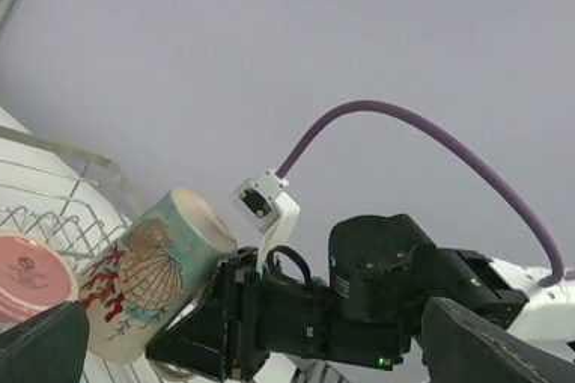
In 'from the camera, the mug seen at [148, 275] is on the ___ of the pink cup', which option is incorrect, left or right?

left

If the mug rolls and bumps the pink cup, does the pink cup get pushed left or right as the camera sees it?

left

